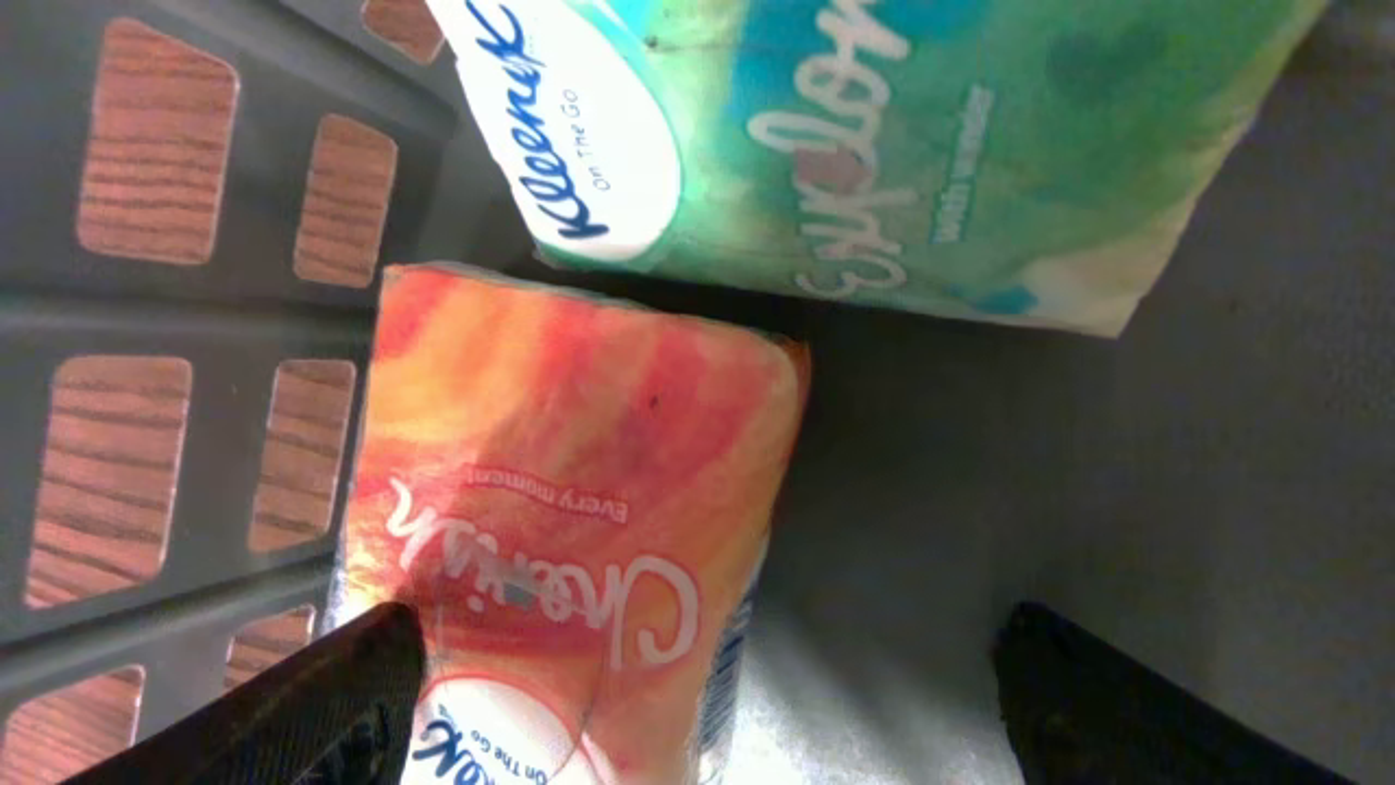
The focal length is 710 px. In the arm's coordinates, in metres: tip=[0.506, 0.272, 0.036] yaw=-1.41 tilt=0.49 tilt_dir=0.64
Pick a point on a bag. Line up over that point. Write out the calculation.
Bag: pixel (931, 155)
Going straight down, the gripper lands at: (695, 644)
Error right in the picture ≈ 0.027 m
Error up in the picture ≈ 0.055 m
Picture right, in the arm's axes = (cos(yaw), sin(yaw)) = (cos(-1.41), sin(-1.41)) = (0.160, -0.987)
Picture up, in the arm's axes = (-sin(yaw), cos(yaw)) = (0.987, 0.160)
Move = error right × picture right + error up × picture up = 0.027 × (0.160, -0.987) + 0.055 × (0.987, 0.160) = (0.059, -0.018) m
Goal = tip + move = (0.506, 0.272) + (0.059, -0.018) = (0.565, 0.254) m
Length of the move = √(0.059² + (-0.018)²) = 0.062 m
Lined up before moving (within 0.02 m)? 0.062 ≥ 0.02, so no
